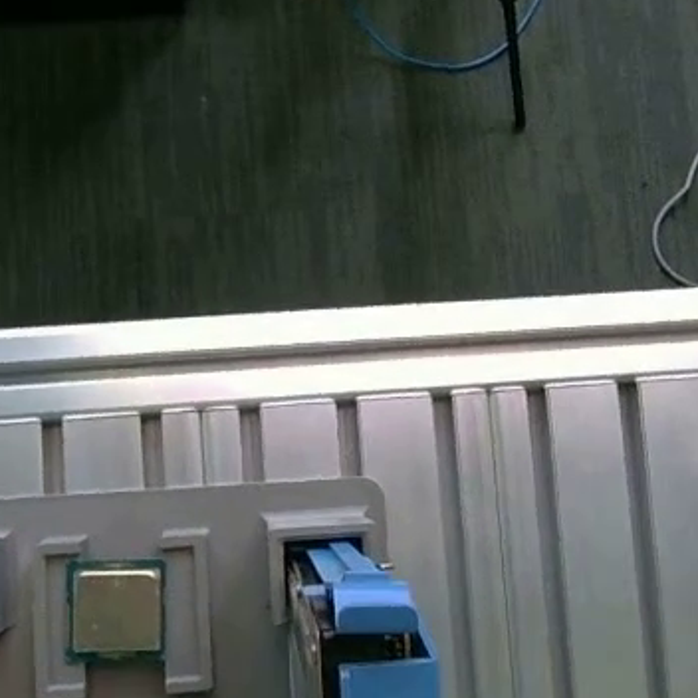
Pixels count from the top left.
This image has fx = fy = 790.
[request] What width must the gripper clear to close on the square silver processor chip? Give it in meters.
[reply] about 0.033 meters
